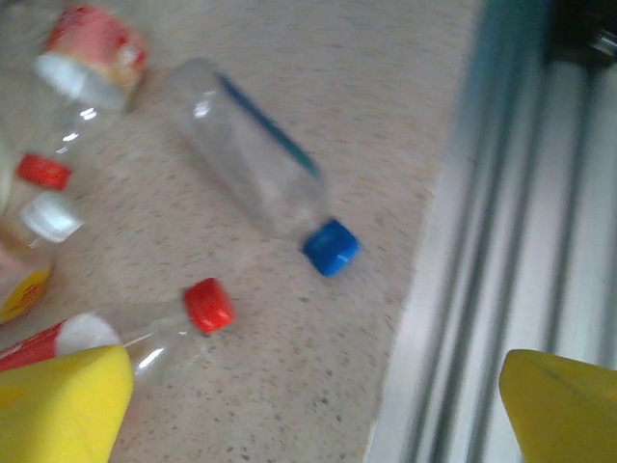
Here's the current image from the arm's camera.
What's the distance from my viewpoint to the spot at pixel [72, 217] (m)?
About 0.242 m.
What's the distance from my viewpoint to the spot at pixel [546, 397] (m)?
About 0.076 m.
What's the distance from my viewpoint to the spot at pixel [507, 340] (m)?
About 0.227 m.
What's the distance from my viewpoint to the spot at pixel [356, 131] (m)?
About 0.277 m.
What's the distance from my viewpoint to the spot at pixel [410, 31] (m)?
About 0.296 m.
